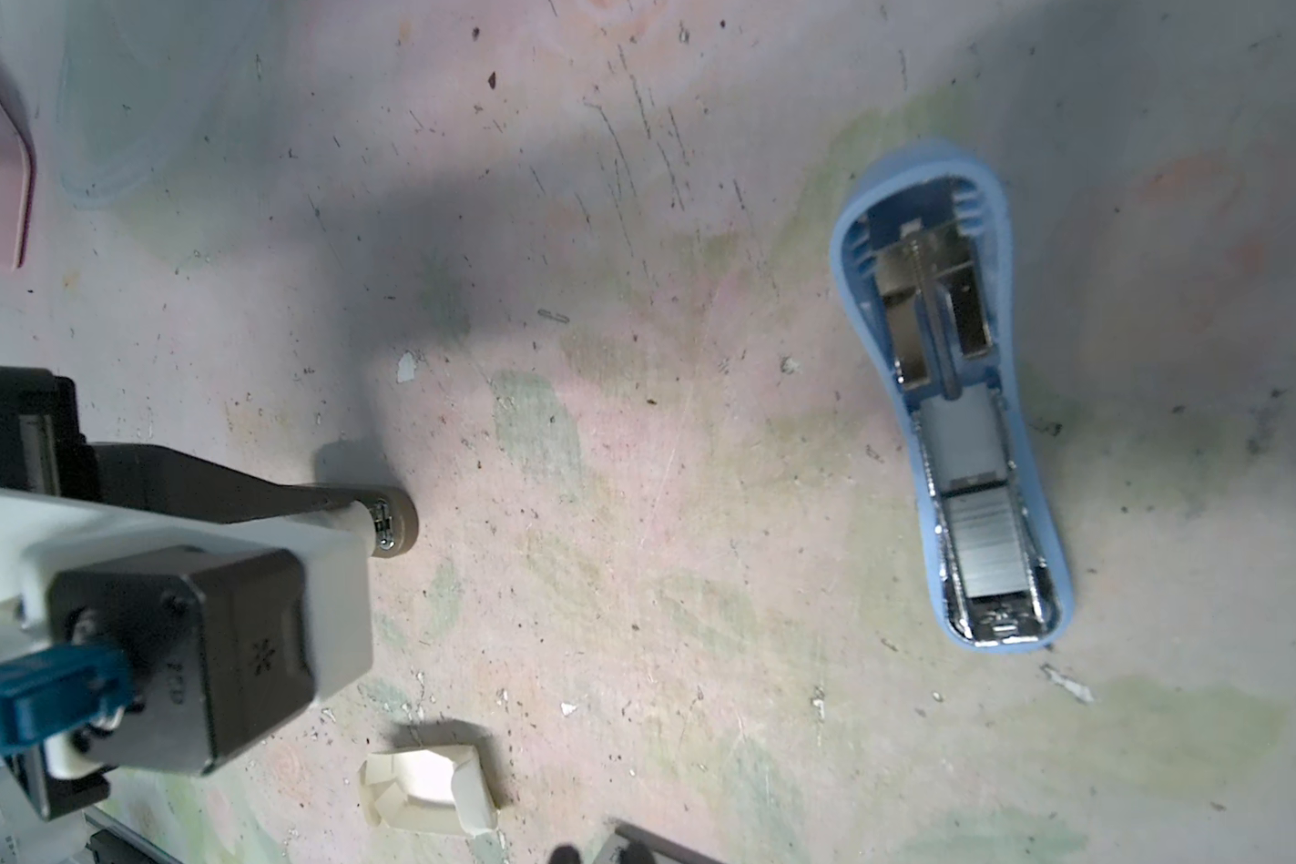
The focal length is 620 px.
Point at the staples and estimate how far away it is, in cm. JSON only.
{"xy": [985, 559], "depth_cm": 14.1}
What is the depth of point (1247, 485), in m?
0.126
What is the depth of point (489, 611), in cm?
24.1
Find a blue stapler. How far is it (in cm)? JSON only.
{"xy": [953, 407], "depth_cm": 13.6}
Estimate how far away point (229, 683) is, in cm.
9.6
